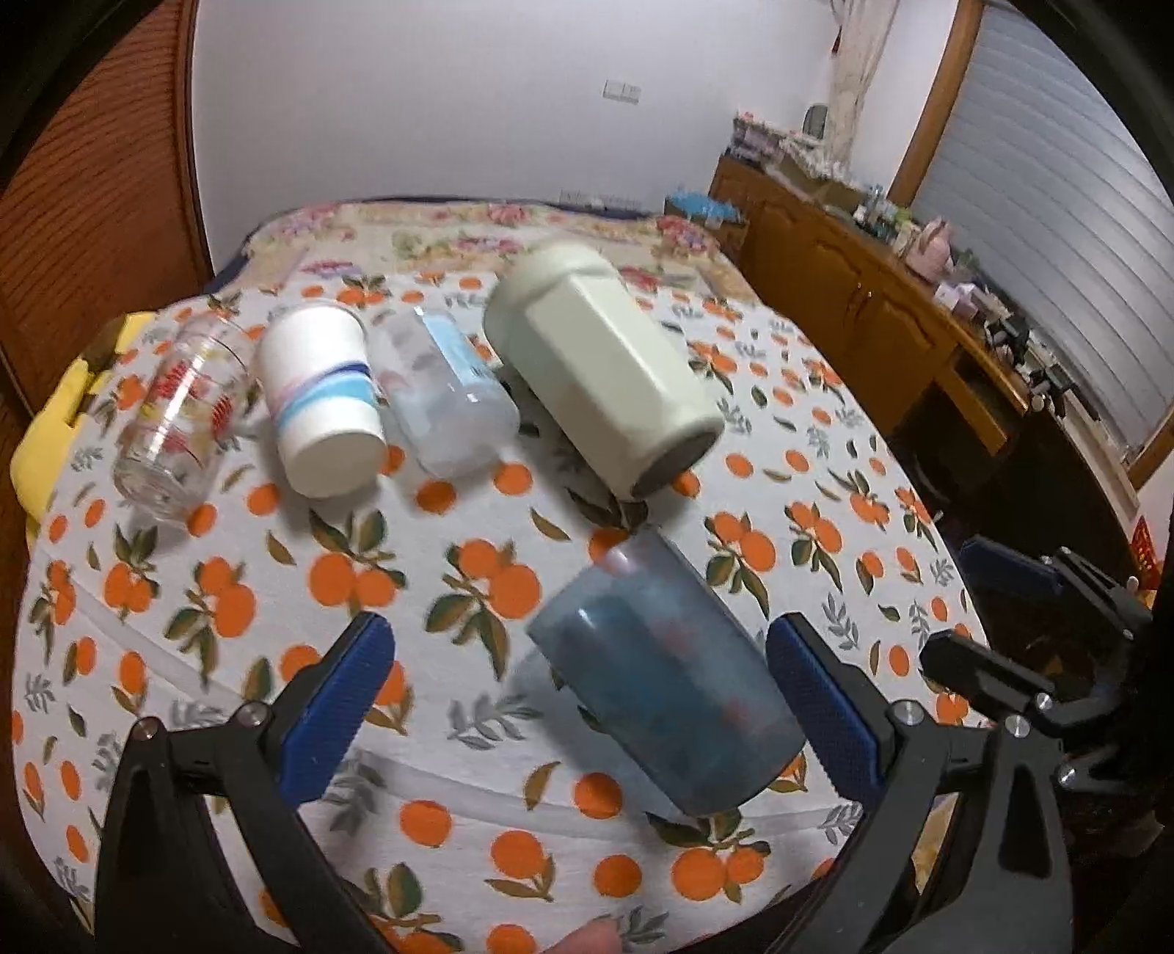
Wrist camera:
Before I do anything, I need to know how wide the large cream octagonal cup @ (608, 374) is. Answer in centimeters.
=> The large cream octagonal cup @ (608, 374): about 7.5 centimeters.
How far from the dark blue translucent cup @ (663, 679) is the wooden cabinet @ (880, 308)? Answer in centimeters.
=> 156.7 centimeters or so.
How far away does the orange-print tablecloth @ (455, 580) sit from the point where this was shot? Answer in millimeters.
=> It's roughly 198 millimeters from the lens.
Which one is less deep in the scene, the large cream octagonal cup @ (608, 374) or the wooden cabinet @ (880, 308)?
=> It looks like the large cream octagonal cup is nearer.
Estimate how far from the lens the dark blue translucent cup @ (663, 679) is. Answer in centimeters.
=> That's 13.1 centimeters.
